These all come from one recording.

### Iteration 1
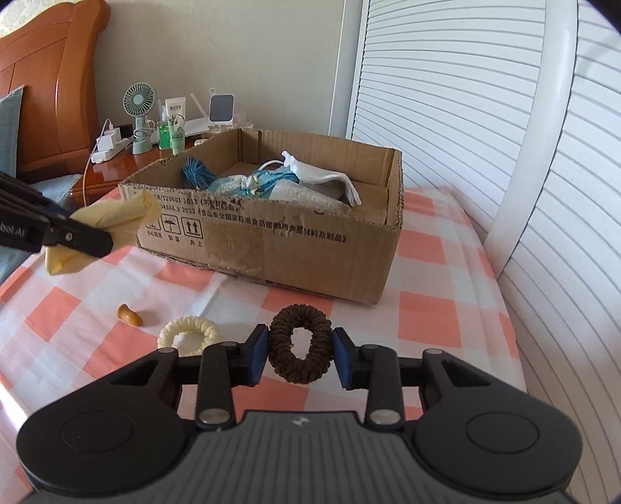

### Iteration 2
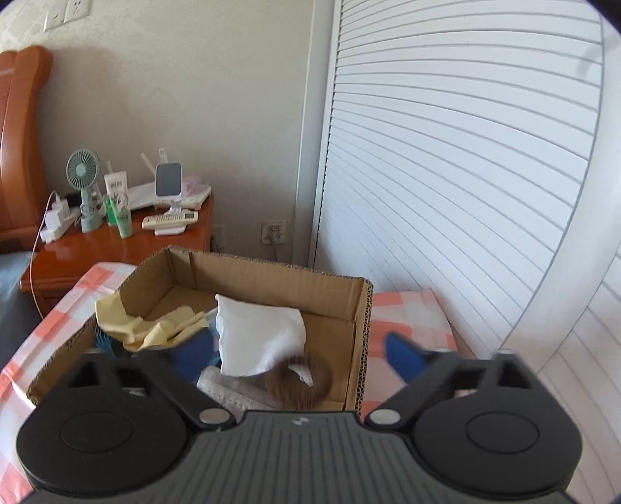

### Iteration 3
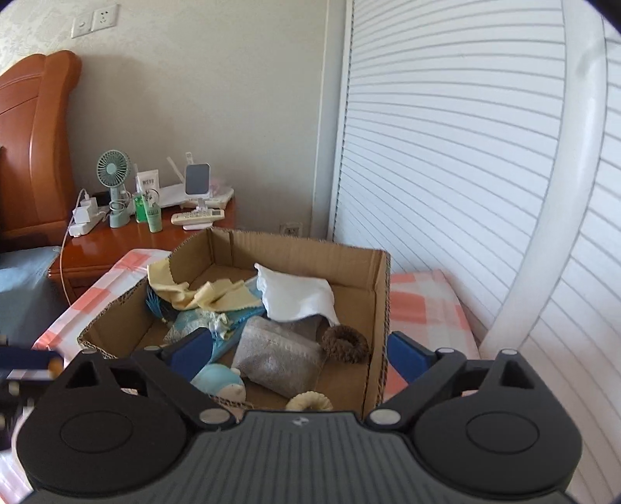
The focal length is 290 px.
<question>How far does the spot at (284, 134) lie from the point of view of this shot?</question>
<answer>87 cm</answer>
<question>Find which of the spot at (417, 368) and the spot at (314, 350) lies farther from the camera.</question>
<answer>the spot at (314, 350)</answer>
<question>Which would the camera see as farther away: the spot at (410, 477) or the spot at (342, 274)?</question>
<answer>the spot at (342, 274)</answer>
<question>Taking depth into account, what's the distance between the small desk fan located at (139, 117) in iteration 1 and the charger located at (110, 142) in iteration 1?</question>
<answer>11 cm</answer>
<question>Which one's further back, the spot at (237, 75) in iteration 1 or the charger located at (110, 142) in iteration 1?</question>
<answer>the spot at (237, 75) in iteration 1</answer>
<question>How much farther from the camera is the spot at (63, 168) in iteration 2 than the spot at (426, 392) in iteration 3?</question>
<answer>60 cm</answer>
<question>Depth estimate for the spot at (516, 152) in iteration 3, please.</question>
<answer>27 cm</answer>
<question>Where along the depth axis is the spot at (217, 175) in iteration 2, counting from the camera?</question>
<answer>85 cm</answer>
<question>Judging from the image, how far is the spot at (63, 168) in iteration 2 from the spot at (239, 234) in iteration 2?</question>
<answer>68 cm</answer>
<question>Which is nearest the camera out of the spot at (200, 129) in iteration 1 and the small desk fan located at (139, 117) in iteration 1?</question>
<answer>the small desk fan located at (139, 117) in iteration 1</answer>
